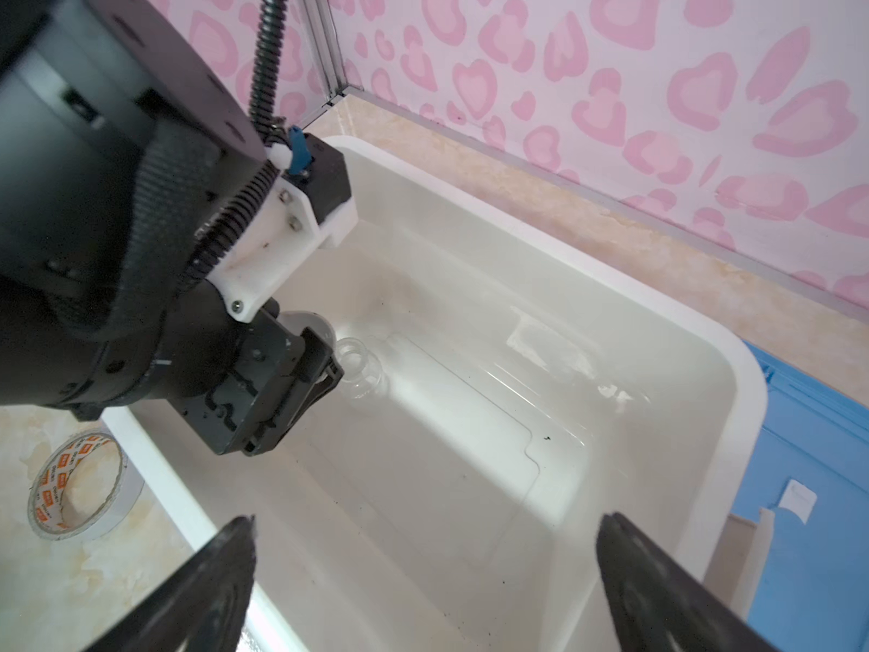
If the image were flipped top to bottom before planning, on which side, left or right, would the tape roll located at <53, 478> appear?
Answer:
left
Someone directly in front of the camera, looking back at it, wants to face the tape roll located at <53, 478>. Should they turn right or left?
Answer:
right
